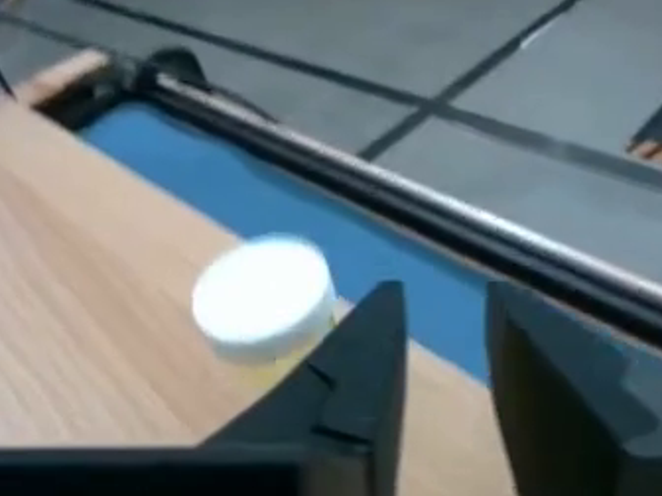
Q1. Could you tell me how far apart the point at x=136, y=365 and the point at x=345, y=54 really are?
[A] 242 centimetres
[B] 147 centimetres
[C] 90 centimetres
A1. A

Q2. Quick check: how far is the point at x=519, y=2 from the point at x=462, y=0?
[A] 12 centimetres
[B] 52 centimetres
[C] 25 centimetres
[D] 6 centimetres
A2. C

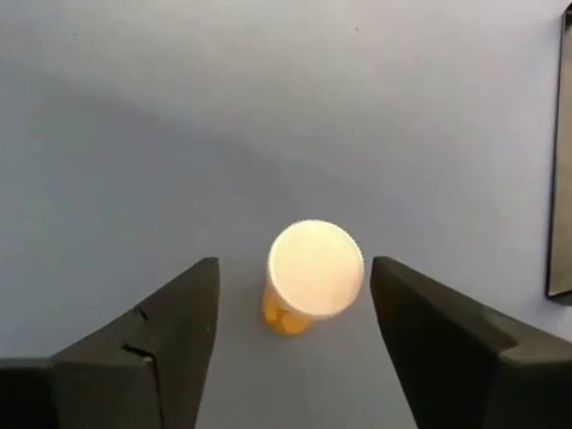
Q3. Could you tell me how far apart the upright orange bottle near x=309, y=277 and the point at x=318, y=361 really are?
[A] 4 centimetres
[B] 7 centimetres
[C] 3 centimetres
[D] 2 centimetres
A3. B

Q4. Quick check: how far is the point at x=292, y=117 from the point at x=339, y=150?
[A] 2 centimetres
[B] 3 centimetres
[C] 1 centimetre
A4. B

